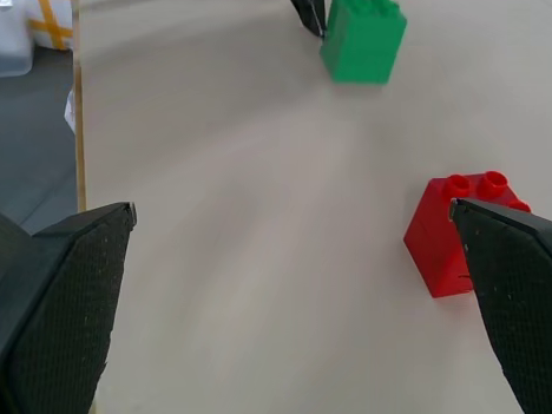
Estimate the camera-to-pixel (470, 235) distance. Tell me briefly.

Close to 0.097 m.

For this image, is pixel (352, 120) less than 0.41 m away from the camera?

Yes.

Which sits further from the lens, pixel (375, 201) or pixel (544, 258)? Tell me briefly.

Pixel (375, 201).

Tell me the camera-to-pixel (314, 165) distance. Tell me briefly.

That's 0.232 m.

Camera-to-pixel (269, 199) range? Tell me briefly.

0.214 m, roughly.

